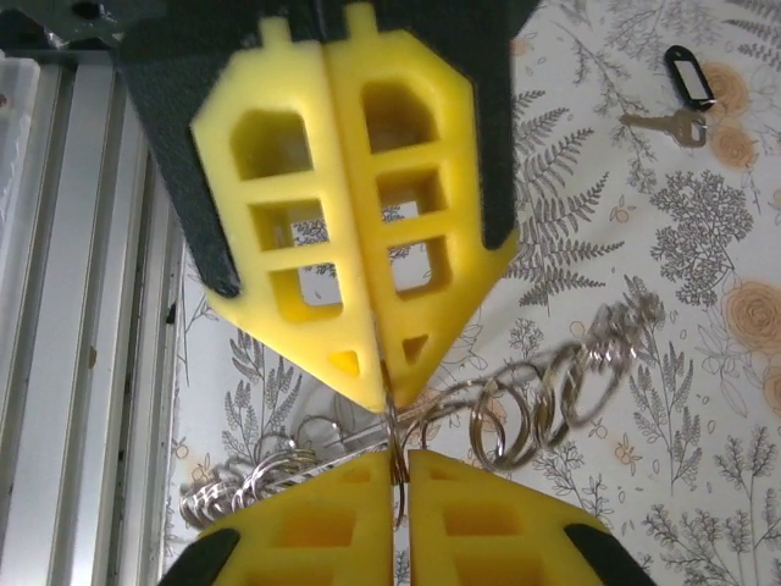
**Question:** if the hand moves 60 mm straight ahead, does it still fall short of the metal strip located at (55, 403)
**Answer:** Yes.

**Question:** Estimate the gripper-frame move that brings the fingertips to the key located at (687, 127).
**Answer:** Right by 180 mm, up by 41 mm, forward by 232 mm.

**Question:** You're trying to reach the metal strip located at (55, 403). Move left or right?
**Answer:** Left.

